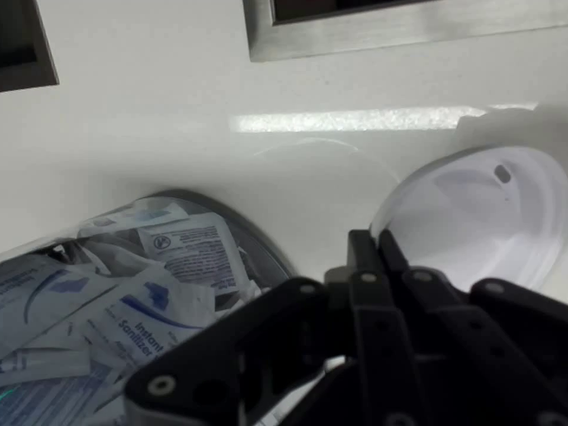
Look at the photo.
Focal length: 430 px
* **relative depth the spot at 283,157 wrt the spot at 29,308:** 0.064 meters
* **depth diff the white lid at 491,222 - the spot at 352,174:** -0.050 meters
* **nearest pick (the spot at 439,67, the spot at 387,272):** the spot at 387,272
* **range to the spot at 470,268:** 0.188 meters
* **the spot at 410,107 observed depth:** 0.202 meters
